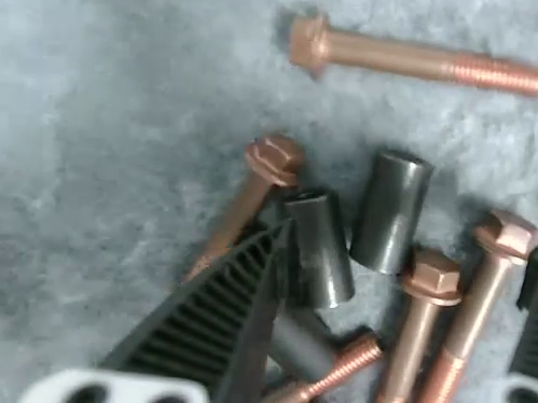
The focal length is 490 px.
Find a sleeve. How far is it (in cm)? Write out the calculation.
Location: (394, 212)
Endpoints: (372, 269), (406, 153)
Apparent size = sqrt((406 - 372)^2 + (269 - 153)^2) = 121 px
Real size: about 3.5 cm
Distance = focal length * real size / apparent size = 490 * 3.5 / 121 = 14.2 cm
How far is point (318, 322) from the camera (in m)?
0.156
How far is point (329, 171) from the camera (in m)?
0.155
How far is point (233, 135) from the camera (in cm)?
16.1
